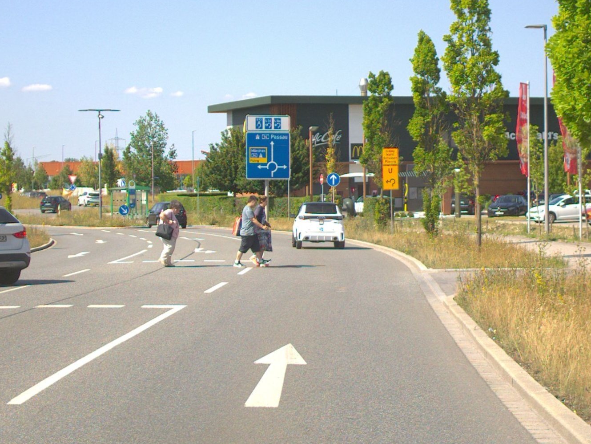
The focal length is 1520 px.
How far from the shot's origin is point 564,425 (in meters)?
10.1

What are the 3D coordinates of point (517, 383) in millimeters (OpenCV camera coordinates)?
(1854, 1338, 12749)

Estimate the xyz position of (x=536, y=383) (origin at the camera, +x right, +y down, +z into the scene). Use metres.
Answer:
(1.87, 1.25, 11.84)

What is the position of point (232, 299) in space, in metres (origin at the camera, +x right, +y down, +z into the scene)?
(-0.95, 1.17, 23.08)

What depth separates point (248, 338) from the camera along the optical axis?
16.7 m

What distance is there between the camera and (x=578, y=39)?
49.6 feet

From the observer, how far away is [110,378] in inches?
507

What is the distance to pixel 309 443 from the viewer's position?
956cm

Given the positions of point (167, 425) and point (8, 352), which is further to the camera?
point (8, 352)

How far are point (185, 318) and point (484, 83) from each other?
700 inches

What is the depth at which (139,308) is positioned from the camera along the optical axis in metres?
21.1

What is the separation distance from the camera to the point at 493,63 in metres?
35.8

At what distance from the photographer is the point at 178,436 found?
9769mm

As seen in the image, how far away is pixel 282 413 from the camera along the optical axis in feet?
35.5

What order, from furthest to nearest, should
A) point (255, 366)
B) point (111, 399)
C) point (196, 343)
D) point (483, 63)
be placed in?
point (483, 63) > point (196, 343) > point (255, 366) > point (111, 399)

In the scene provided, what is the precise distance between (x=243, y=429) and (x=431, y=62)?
37848 mm

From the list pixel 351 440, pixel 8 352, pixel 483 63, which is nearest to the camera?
pixel 351 440

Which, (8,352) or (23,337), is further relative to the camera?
(23,337)

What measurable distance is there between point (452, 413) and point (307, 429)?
4.15 feet

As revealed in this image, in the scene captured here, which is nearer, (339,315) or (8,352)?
(8,352)

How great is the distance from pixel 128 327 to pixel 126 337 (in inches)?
47.0

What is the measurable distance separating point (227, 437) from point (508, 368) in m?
4.37

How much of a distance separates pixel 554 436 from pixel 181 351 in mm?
6013
